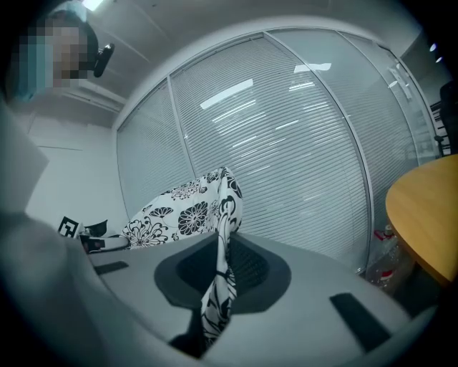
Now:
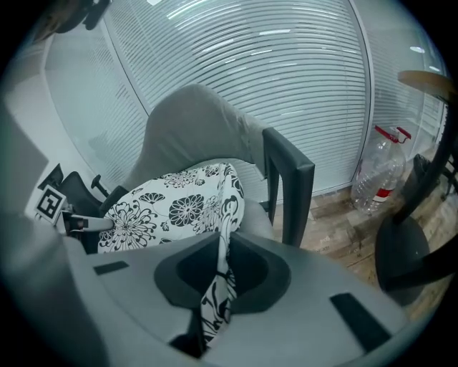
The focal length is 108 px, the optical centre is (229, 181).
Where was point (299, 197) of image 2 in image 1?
moved
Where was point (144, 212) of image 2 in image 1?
moved
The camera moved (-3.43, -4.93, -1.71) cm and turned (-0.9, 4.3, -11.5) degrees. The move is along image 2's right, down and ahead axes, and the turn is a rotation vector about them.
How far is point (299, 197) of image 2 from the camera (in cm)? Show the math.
Same point in image 1: it moved, so can't triangulate
Depth ≈ 7.4 cm
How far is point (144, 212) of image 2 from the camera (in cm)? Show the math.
Same point in image 1: it moved, so can't triangulate
Depth ≈ 21.4 cm
